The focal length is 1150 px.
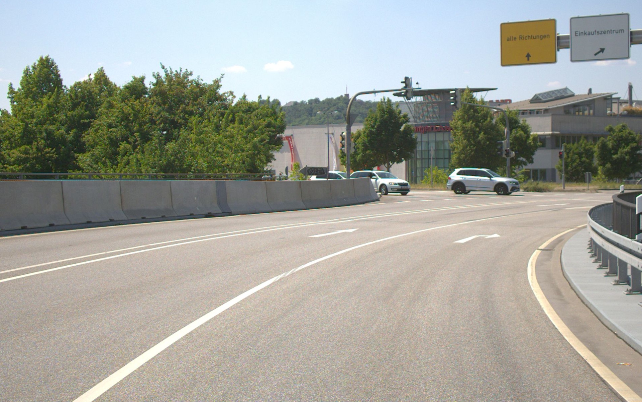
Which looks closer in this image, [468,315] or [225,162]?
[468,315]

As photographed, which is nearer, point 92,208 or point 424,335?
point 424,335

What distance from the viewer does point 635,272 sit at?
15.6m

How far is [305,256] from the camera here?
21.8 m

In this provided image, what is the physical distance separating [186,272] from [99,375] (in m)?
9.12

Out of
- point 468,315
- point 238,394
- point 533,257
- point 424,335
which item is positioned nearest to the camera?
point 238,394

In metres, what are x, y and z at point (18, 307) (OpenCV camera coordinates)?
(-3.44, 1.26, 13.13)

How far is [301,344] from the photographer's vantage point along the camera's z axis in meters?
10.7

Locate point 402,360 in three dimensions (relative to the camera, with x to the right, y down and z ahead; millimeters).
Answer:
(719, 1406, 9902)

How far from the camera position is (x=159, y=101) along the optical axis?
58.8 metres

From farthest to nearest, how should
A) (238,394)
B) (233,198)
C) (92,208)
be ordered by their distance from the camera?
1. (233,198)
2. (92,208)
3. (238,394)

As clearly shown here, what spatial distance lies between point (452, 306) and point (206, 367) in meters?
5.43

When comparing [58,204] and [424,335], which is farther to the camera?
[58,204]

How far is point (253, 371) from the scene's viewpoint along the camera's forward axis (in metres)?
9.25

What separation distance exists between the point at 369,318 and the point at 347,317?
0.86ft

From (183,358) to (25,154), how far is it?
5861cm

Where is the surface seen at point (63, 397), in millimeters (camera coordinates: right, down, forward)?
(-1802, 1398, 8074)

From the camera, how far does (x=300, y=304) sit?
13963mm

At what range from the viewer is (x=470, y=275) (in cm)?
1857

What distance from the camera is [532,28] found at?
52557 mm

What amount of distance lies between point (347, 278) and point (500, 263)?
4.51m

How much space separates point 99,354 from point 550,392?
12.7 feet

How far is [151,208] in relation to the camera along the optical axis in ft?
110
